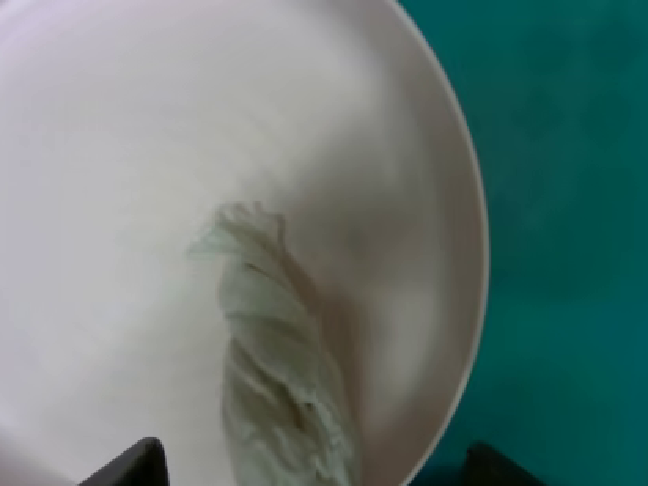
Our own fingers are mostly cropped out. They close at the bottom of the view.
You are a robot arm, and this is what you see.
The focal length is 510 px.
horizontal and vertical gripper correction for the white plate @ (49, 128) - left: 7.5 cm and up: 5.1 cm
approach-axis distance from the gripper tips to the white plate @ (49, 128) - 7.7 cm
